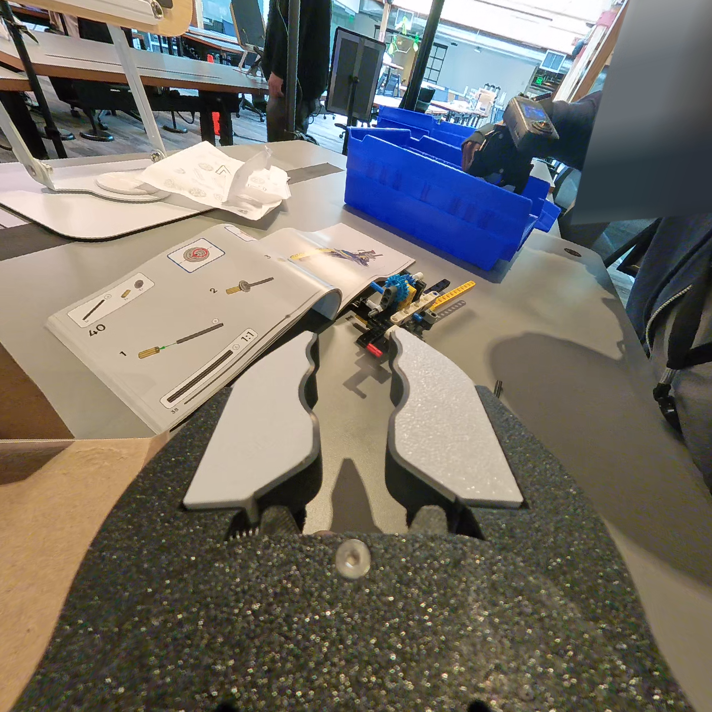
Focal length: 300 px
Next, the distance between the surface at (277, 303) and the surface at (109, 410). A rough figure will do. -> A string stretched from the surface at (277, 303) to the surface at (109, 410) would measure 12 cm.
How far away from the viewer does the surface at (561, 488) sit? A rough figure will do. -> The distance from the camera to the surface at (561, 488) is 6 cm.
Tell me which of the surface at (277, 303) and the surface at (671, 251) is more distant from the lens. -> Of the surface at (277, 303) and the surface at (671, 251), the more remote from the camera is the surface at (671, 251).
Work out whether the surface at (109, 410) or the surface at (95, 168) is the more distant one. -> Between the surface at (95, 168) and the surface at (109, 410), the one that lies farther from the camera is the surface at (95, 168).
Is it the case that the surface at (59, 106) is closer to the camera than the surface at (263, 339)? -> no
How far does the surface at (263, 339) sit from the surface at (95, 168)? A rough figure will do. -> The Euclidean distance from the surface at (95, 168) to the surface at (263, 339) measures 38 cm.
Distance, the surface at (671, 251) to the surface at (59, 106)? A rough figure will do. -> A string stretched from the surface at (671, 251) to the surface at (59, 106) would measure 473 cm.
